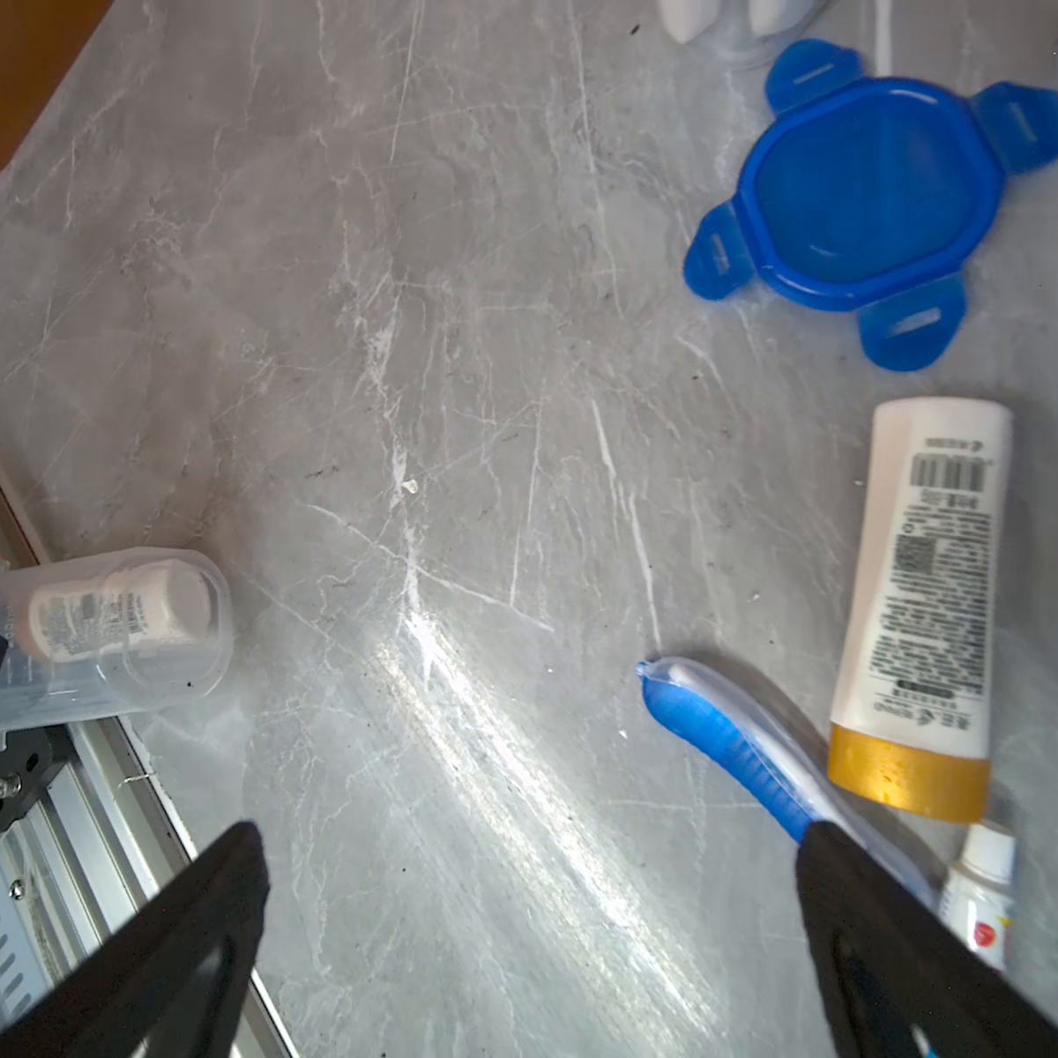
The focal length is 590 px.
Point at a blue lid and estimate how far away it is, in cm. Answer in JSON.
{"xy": [858, 214], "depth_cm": 21.4}
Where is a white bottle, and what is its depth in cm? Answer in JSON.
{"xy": [975, 905], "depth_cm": 17.3}
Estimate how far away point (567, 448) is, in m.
0.25
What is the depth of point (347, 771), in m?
0.27
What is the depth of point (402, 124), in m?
0.30
